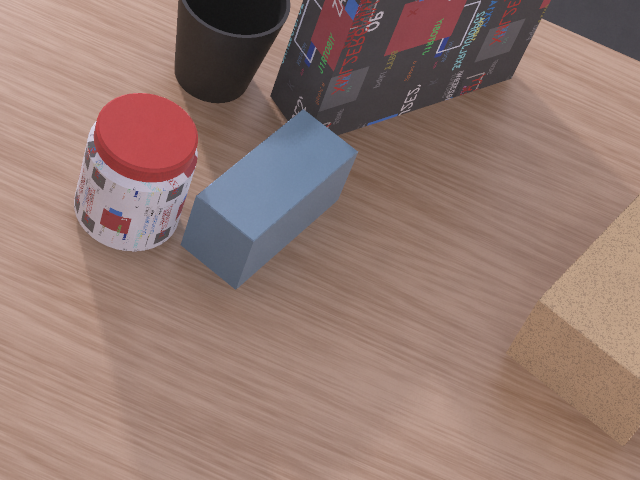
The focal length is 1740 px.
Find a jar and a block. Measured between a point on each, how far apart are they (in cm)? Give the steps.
Jar: pixel (136, 172), depth ~ 118.4 cm
Block: pixel (268, 198), depth ~ 124.0 cm
Gap in the image plane ~ 9.0 cm
Depth gap = 124.0 - 118.4 = 5.6 cm
Total distance = sqrt(gap in the image plane**2 + depth gap**2) = sqrt(9.0**2 + 5.6**2) = 10.6 cm
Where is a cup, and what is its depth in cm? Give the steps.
Location: (222, 54)
Edges: (175, 51), (267, 51)
Span in the image = 267 - 175 = 92 px
Physical span ~ 7.4 cm
Depth = focal length * physical span / span in the image = 1740 * 7.4 / 92 = 140.0 cm
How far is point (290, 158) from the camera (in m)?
1.268
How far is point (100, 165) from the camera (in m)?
1.197
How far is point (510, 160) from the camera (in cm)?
140.7
